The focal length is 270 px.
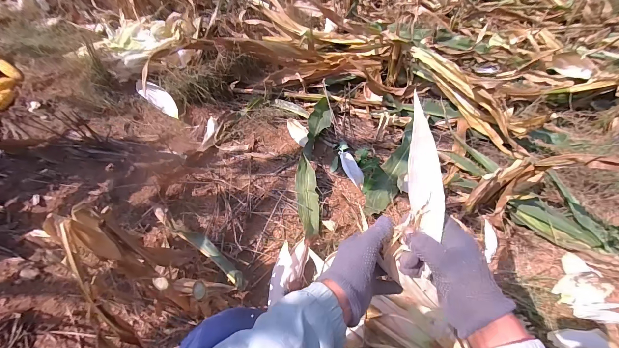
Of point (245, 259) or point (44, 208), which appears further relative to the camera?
point (44, 208)

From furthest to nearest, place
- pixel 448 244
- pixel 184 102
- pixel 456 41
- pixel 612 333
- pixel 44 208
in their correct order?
pixel 456 41 > pixel 184 102 > pixel 44 208 > pixel 612 333 > pixel 448 244

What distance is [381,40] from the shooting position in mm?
1278

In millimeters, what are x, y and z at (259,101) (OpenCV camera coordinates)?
(-215, -311, 1167)

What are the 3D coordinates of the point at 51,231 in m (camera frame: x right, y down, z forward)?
(-0.382, 0.085, 0.405)

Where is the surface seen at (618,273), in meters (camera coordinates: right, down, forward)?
(0.925, 0.296, 0.818)

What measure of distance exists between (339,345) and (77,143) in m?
1.19

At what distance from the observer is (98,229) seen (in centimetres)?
44.9

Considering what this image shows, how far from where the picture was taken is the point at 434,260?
0.924 feet

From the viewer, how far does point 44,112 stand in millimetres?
1126

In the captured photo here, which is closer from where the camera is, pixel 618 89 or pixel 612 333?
pixel 612 333

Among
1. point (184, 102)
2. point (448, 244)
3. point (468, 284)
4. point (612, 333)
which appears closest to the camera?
point (468, 284)

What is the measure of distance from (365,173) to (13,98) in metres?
1.50

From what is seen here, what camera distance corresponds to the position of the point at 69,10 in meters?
1.59

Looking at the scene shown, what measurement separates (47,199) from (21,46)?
3.183 feet

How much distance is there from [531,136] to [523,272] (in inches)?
22.63

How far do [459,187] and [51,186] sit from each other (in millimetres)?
1392

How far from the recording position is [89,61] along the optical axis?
46.59 inches

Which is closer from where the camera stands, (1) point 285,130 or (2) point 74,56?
(1) point 285,130

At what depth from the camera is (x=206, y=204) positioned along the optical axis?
0.88 meters

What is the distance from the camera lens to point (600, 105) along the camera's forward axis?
53.61 inches

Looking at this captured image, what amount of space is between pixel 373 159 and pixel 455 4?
1.90 meters

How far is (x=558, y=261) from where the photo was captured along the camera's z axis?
836mm
